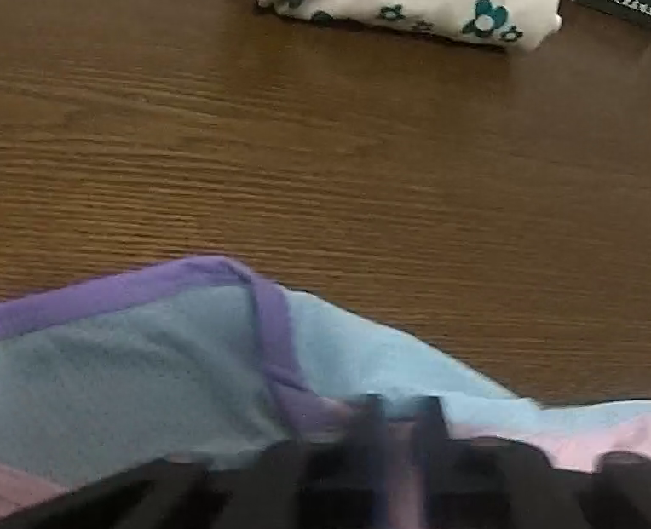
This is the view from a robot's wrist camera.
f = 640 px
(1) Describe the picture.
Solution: A dark gripper is over a light blue and pink cloth with purple trim on a brown wood-grain surface, with a white flower-patterned item at the top edge.
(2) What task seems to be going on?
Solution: Handling or folding cloth
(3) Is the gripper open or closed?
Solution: Nearly closed
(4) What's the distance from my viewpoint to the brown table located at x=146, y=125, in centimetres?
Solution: 22.5 cm
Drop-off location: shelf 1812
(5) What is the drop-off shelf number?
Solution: The drop-off shelf number is 1812.
